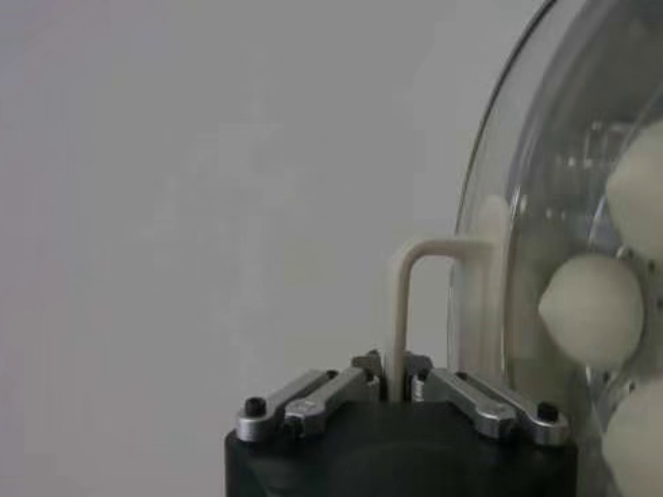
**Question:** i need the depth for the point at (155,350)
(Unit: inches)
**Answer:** 21.7

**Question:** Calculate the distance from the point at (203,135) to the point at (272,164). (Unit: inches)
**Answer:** 3.4

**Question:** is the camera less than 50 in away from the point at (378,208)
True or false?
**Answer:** true

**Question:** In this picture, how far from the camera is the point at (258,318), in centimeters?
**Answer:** 53.9

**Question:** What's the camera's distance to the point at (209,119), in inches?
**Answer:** 21.1

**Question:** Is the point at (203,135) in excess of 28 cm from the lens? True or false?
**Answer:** true

